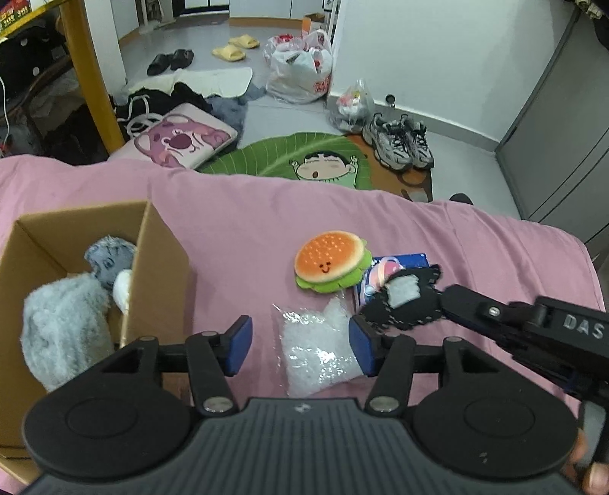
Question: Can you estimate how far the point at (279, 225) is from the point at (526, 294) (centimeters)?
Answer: 27.1 centimeters

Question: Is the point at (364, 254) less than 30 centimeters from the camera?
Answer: yes

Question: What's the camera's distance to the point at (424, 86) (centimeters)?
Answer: 90.5 centimeters

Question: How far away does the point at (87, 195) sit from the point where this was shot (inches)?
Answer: 9.4 inches

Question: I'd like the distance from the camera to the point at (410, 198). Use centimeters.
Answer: 85.5 centimeters

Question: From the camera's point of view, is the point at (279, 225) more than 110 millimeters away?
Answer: yes

